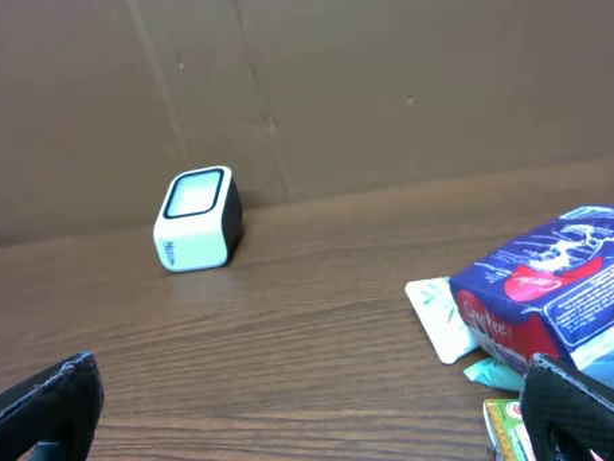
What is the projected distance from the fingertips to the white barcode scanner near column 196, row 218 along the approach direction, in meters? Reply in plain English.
In the gripper's forward direction, the gap from the tips to the white barcode scanner near column 196, row 218 measures 0.401 m.
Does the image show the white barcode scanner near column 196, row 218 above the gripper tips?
Yes.
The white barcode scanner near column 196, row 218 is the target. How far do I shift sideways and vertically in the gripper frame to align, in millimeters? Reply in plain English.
The sideways and vertical offset from the gripper's axis to the white barcode scanner near column 196, row 218 is 137 mm left and 147 mm down.
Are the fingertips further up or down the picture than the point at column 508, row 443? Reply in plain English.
The fingertips are further up in the picture.
